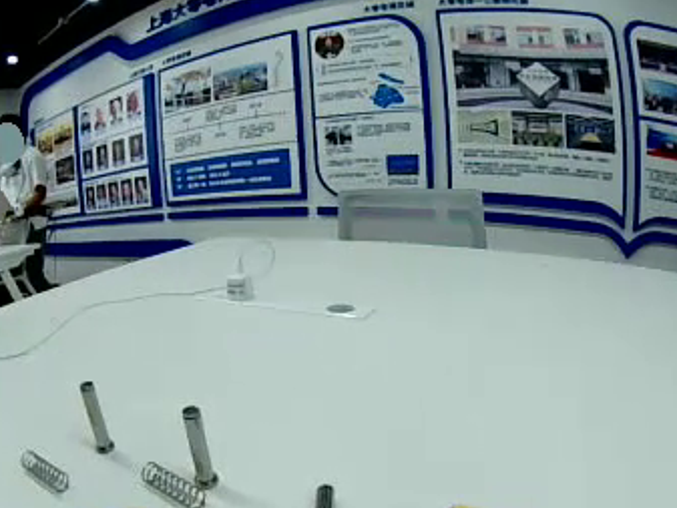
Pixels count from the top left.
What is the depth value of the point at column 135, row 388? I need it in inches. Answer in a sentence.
The point at column 135, row 388 is at a depth of 15 inches.
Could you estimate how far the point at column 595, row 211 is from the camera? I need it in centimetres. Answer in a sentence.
The range from the camera to the point at column 595, row 211 is 189 centimetres.
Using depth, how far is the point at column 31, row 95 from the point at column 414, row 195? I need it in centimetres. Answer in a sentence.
A string stretched from the point at column 31, row 95 to the point at column 414, row 195 would measure 458 centimetres.
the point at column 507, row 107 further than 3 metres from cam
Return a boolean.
False
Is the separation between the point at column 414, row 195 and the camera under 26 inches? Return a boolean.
False
